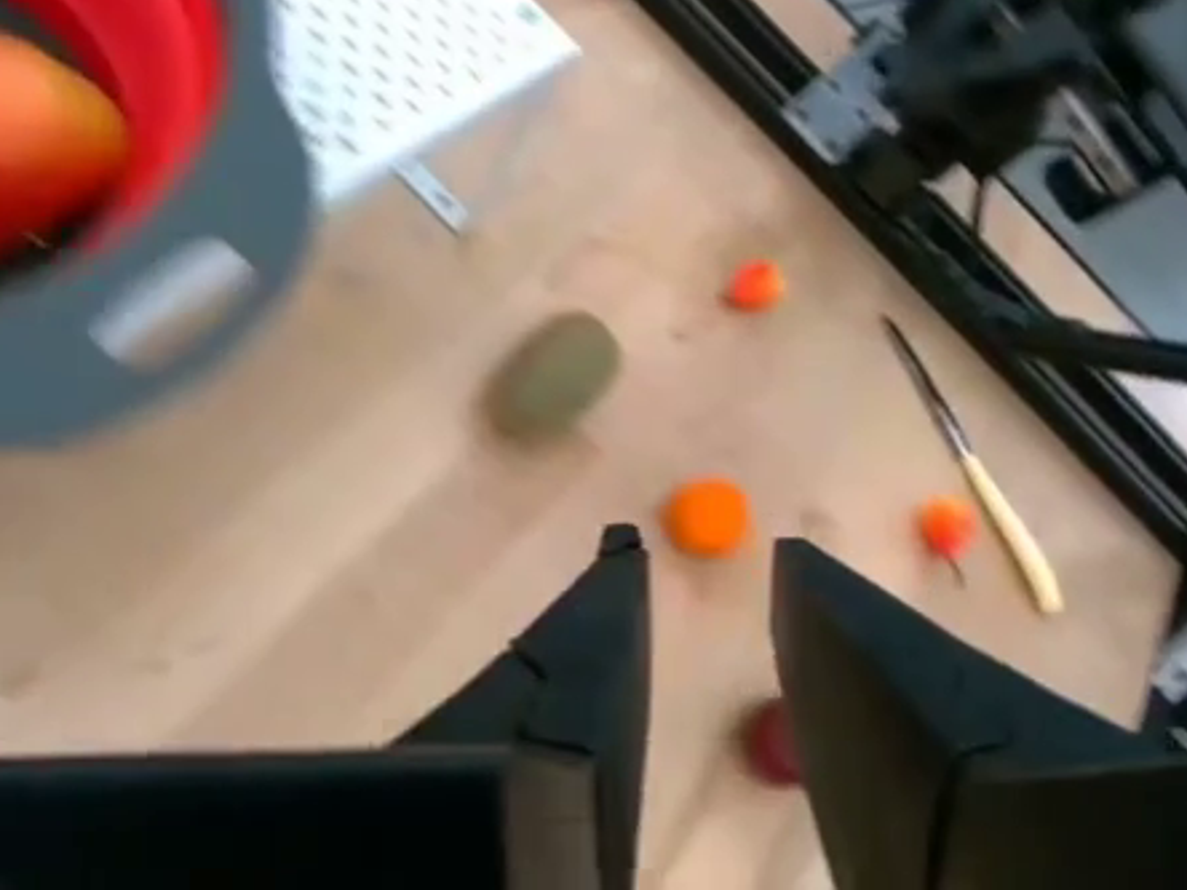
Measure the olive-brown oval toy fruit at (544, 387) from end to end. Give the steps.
Real span ~ 7.4 cm
Edge pixels: (499, 432), (605, 327)
Span in pixels = sqrt((605 - 499)**2 + (432 - 327)**2) = 149 px
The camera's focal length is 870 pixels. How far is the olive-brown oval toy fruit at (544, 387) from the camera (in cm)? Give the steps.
Depth = focal length * real span / span in pixels = 870 * 7.4 / 149 = 43.2 cm
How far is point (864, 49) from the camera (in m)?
0.669
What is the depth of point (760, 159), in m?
0.599
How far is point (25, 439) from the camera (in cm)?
14.7
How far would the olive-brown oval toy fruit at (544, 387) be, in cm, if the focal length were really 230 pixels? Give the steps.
Depth = focal length * real span / span in pixels = 230 * 7.4 / 149 = 11.4 cm
